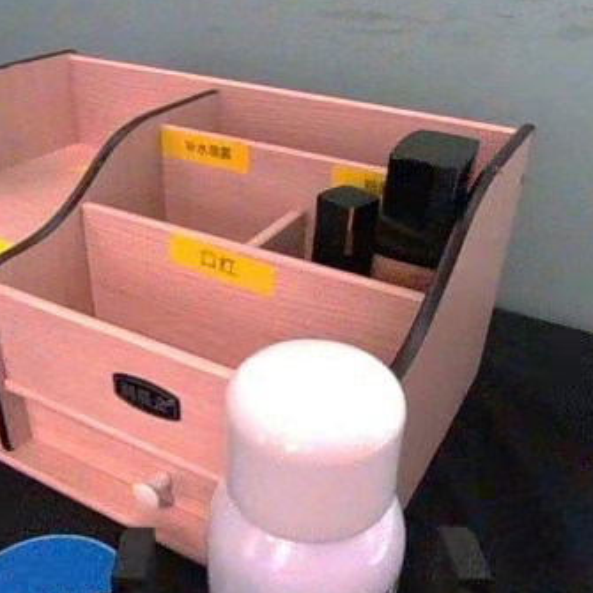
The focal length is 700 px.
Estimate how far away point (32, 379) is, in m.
0.287
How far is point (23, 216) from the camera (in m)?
0.348
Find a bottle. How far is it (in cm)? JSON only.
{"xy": [307, 537], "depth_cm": 13.3}
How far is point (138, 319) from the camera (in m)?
0.322
